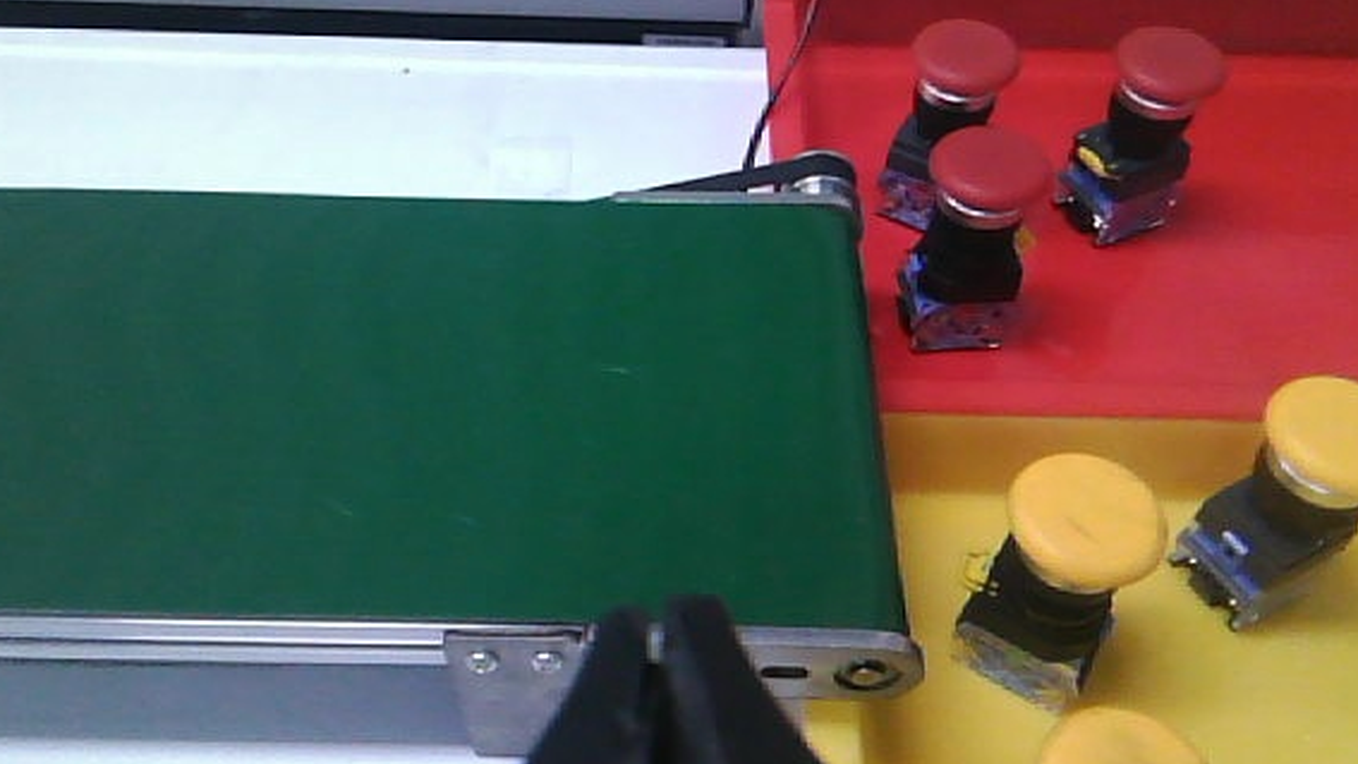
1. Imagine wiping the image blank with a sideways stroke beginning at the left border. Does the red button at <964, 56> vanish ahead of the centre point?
no
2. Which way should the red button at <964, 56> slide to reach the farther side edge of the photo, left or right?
left
